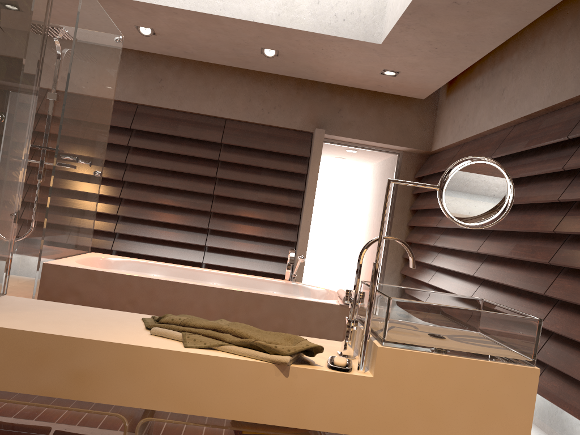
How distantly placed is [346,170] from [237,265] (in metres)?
1.70

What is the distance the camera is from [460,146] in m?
5.03

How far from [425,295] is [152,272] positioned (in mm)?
2673

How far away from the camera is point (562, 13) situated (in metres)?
3.40

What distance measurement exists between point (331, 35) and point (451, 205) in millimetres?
3117

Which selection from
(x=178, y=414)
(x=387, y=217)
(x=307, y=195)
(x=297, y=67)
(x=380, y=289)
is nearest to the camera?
(x=178, y=414)

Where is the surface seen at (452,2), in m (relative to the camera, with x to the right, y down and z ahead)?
(1.04, -1.37, 3.19)

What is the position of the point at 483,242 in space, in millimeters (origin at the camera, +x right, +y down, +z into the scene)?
(1532, 199, 3968)

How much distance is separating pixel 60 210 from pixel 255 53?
8.07 feet

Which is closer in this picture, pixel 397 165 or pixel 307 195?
pixel 307 195

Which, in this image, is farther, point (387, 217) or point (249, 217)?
point (387, 217)

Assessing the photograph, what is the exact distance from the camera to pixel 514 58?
402 cm

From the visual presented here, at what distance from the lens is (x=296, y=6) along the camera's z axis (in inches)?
158

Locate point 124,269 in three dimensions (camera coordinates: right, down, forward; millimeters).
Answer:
(-1247, 391, 3793)

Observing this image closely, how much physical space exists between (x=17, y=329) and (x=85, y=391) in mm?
221

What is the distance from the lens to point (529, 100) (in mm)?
3663

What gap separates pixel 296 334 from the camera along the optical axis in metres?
3.11

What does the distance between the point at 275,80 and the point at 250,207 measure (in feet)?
4.72

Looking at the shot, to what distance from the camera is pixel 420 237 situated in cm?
547

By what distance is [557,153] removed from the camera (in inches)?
126

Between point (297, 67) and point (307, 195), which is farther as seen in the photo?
point (307, 195)

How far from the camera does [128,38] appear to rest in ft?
16.1

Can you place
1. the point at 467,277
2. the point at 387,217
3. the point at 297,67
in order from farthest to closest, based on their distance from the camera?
1. the point at 387,217
2. the point at 297,67
3. the point at 467,277
